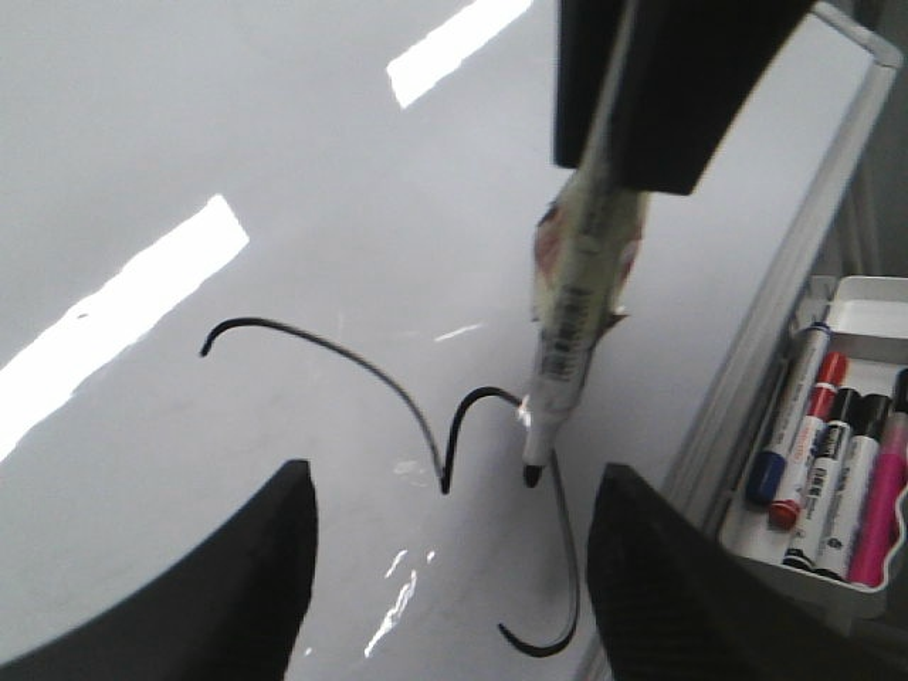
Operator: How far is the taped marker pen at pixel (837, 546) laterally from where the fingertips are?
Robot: Approximately 21.6cm right.
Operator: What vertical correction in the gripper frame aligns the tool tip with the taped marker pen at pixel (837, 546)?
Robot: The gripper should go 18.8cm down.
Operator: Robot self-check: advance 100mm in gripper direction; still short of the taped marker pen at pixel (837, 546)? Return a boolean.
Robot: True
